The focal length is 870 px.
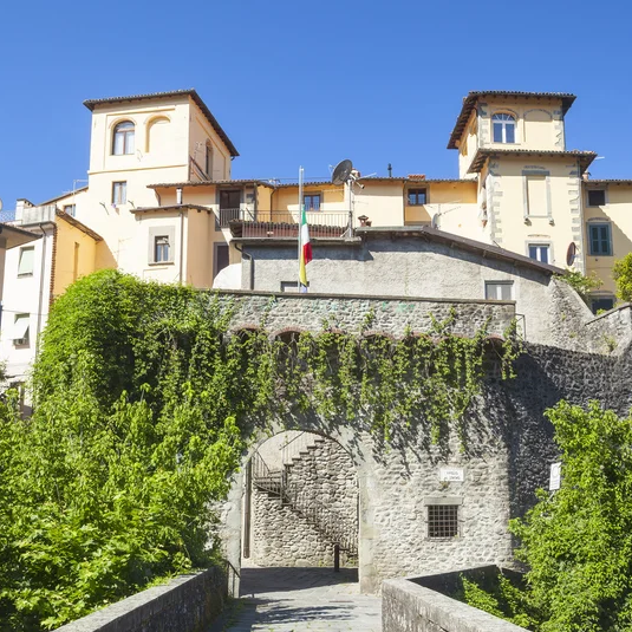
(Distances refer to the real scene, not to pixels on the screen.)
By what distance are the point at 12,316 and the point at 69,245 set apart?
4177mm

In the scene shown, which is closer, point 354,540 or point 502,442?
point 502,442

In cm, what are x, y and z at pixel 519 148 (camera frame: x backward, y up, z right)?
(-3758, 726, 880)

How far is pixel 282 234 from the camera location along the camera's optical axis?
32.1m

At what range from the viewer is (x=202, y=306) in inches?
662

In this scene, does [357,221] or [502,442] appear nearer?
[502,442]

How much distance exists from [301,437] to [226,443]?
12.4 meters

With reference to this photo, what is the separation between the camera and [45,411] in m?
11.2

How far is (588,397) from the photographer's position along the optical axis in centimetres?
1923

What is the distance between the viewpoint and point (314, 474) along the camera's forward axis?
22.6 m

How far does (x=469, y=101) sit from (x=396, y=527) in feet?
85.2

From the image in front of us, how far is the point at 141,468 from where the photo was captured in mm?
10083

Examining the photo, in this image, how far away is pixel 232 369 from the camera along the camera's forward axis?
54.3ft

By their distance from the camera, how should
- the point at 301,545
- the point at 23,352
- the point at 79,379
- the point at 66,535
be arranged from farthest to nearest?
the point at 23,352 > the point at 301,545 > the point at 79,379 > the point at 66,535

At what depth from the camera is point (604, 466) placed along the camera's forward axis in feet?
40.6

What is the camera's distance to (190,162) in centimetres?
4041

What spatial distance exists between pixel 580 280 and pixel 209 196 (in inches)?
665

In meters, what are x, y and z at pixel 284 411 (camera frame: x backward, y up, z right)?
(-16.79, -1.85, -0.62)

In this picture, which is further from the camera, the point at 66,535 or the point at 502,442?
the point at 502,442

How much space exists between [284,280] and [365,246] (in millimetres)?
2580

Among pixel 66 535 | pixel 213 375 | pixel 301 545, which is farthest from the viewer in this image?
pixel 301 545

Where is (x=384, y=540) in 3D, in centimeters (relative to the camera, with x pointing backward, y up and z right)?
(-1678, -434, 133)

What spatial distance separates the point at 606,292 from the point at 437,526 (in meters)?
21.3
